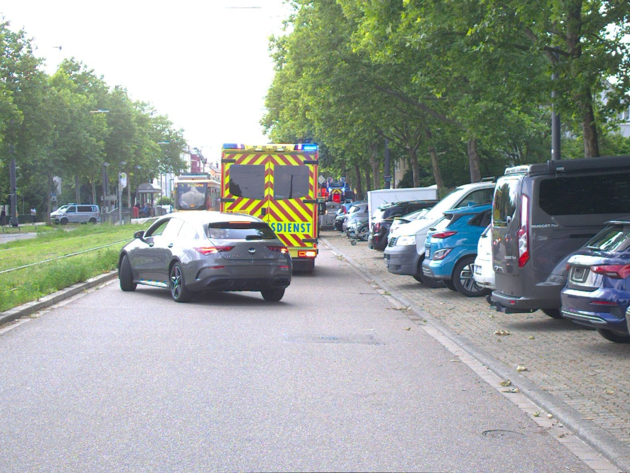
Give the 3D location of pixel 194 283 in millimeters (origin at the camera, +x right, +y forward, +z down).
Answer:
(-1894, 21276, 734)

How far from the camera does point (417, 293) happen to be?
79.9 ft

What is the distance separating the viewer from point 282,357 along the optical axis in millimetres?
13859

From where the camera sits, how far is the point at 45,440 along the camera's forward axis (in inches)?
350

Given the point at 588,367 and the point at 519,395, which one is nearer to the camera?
the point at 519,395

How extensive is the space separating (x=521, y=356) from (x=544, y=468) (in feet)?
19.4

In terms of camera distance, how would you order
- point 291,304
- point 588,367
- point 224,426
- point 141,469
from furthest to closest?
point 291,304, point 588,367, point 224,426, point 141,469

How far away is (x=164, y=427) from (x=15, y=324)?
7.87 m

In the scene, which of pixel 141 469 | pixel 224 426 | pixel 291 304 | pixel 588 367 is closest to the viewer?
pixel 141 469

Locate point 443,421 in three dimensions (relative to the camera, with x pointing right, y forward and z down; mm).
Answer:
(941, 9917, 1350)

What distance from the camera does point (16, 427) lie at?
938cm

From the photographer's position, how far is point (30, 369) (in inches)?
489

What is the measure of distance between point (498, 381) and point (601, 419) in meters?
2.58

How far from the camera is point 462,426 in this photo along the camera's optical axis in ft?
32.0

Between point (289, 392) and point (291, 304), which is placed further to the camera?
point (291, 304)

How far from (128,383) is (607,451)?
15.1 ft

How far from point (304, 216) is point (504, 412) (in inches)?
770

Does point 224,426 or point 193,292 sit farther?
point 193,292

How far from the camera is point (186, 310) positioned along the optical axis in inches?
782

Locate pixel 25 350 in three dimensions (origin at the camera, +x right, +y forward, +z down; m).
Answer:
(-3.01, 14.07, 1.17)

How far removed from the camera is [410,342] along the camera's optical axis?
1572 centimetres

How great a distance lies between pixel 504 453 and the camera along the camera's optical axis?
8.68 meters

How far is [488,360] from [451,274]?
28.9 feet
